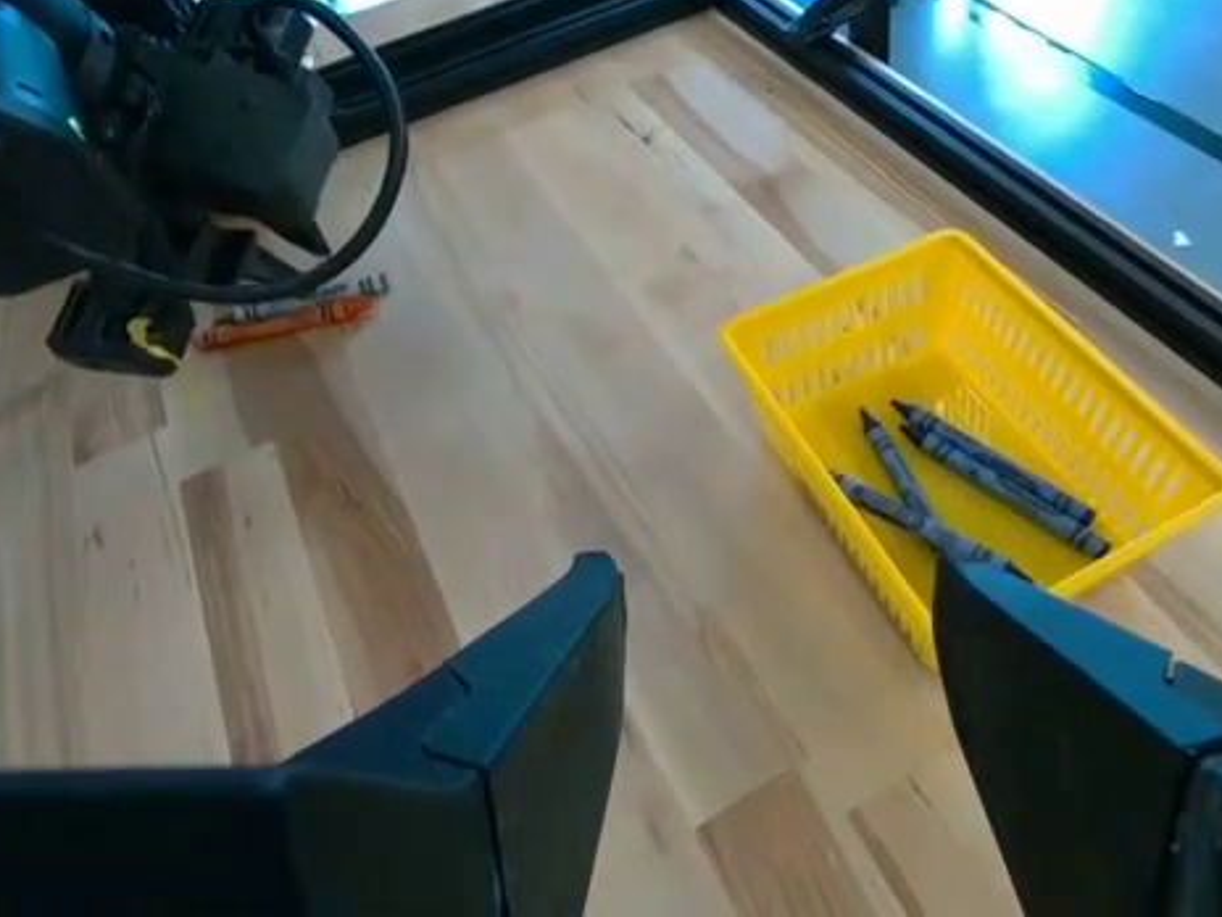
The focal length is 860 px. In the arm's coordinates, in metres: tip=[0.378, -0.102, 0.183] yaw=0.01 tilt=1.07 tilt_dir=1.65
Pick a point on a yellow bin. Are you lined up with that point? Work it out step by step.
Yellow bin: pixel (986, 457)
Where the gripper would land if it went straight down: (825, 915)
Gap right in the picture ~ 0.077 m
Gap up in the picture ~ 0.157 m
Picture right, in the arm's axes = (cos(yaw), sin(yaw)) = (cos(0.01), sin(0.01)) = (1.000, 0.010)
Picture up, in the arm's axes = (-sin(yaw), cos(yaw)) = (-0.010, 1.000)
Move = gap right * picture right + gap up * picture up = 0.077 * (1.000, 0.010) + 0.157 * (-0.010, 1.000) = (0.075, 0.158) m
New position = tip + move = (0.378, -0.102) + (0.075, 0.158) = (0.453, 0.056) m
Length of the move = sqrt(0.075**2 + 0.158**2) = 0.175 m
Lined up (within 0.02 m)? 0.175 >= 0.02, so no
